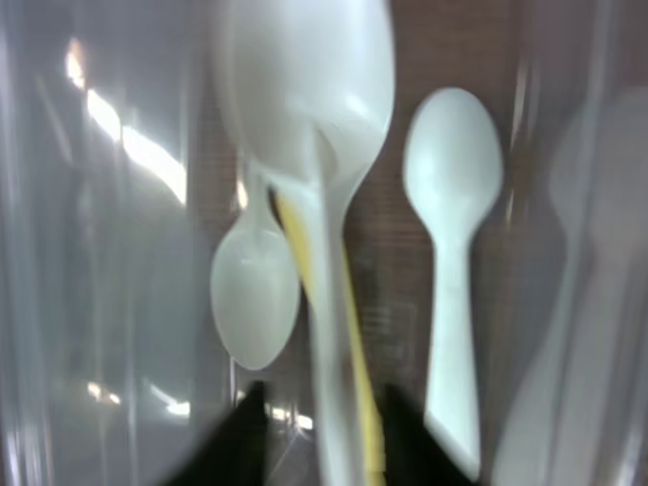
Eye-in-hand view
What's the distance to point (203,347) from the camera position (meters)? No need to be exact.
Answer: 0.21 m
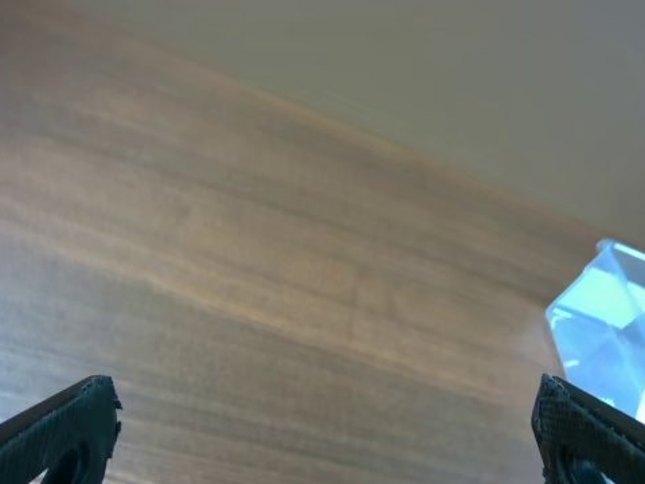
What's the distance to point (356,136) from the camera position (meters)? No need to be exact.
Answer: 0.61 m
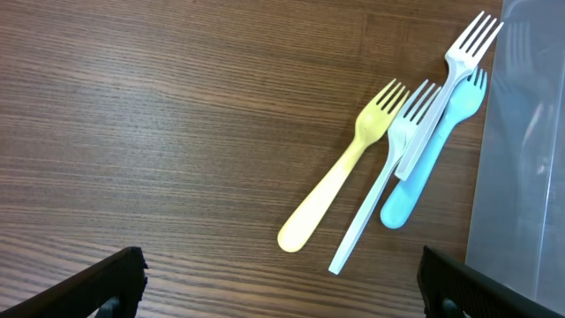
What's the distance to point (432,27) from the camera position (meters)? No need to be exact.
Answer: 0.25 m
